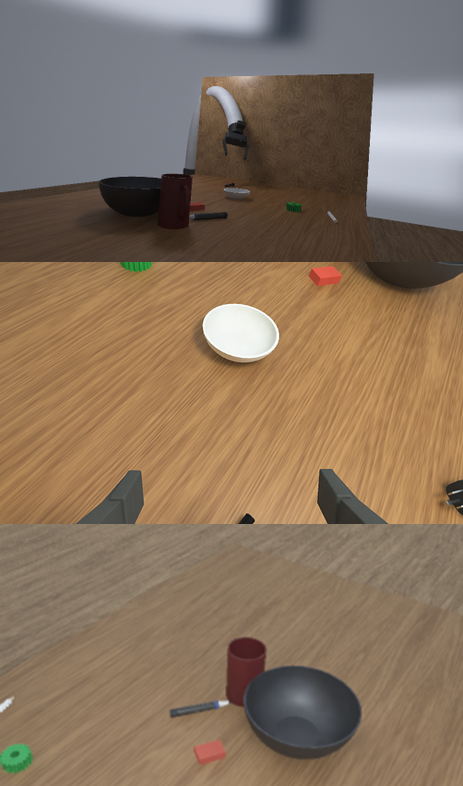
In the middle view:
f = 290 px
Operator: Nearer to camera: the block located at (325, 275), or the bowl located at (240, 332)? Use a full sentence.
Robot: Of the block located at (325, 275) and the bowl located at (240, 332), nearest the camera position is the bowl.
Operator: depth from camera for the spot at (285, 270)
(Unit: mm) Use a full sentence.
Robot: The distance between the lens and the spot at (285, 270) is 496 millimetres.
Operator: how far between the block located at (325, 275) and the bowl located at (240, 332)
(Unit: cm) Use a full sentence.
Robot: distance from the block located at (325, 275) to the bowl located at (240, 332) is roughly 20.5 centimetres
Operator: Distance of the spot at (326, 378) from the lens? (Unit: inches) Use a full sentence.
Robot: The spot at (326, 378) has a depth from the camera of 14.3 inches.
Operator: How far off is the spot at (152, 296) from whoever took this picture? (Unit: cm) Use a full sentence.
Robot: The camera is separated from the spot at (152, 296) by 40.3 centimetres.
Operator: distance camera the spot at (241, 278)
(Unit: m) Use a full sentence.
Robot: The spot at (241, 278) has a depth from the camera of 0.460 metres.
